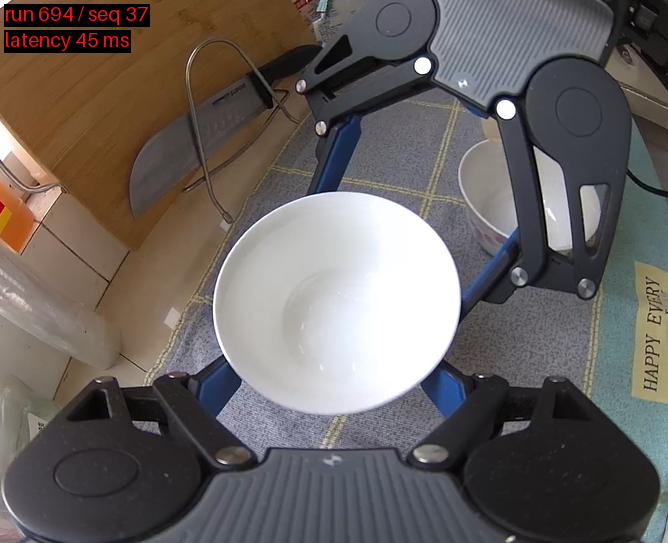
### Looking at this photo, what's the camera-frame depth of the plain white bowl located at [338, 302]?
16.7cm

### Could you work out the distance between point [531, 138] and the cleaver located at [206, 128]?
26.0cm

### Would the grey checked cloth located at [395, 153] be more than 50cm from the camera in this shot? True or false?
false

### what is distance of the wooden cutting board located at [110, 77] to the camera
19.0cm

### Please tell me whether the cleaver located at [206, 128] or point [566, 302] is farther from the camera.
the cleaver located at [206, 128]

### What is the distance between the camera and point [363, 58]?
13.2cm

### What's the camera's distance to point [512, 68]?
9.3cm

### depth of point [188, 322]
25.4cm

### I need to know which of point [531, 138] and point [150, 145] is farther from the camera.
point [150, 145]

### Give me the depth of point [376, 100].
13.8cm

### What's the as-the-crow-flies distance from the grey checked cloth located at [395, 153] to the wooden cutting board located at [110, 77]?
26.8cm

